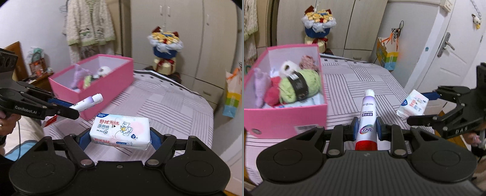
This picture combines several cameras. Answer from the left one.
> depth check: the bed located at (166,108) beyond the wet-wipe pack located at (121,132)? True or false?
true
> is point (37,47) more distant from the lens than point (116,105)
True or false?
true
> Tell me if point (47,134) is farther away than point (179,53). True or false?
false
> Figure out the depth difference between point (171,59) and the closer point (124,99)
roughly 14.2 in
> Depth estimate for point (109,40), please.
roughly 45.4 in
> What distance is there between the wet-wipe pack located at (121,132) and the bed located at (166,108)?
roughly 11.5 in
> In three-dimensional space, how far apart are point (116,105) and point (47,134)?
roughly 10.2 in
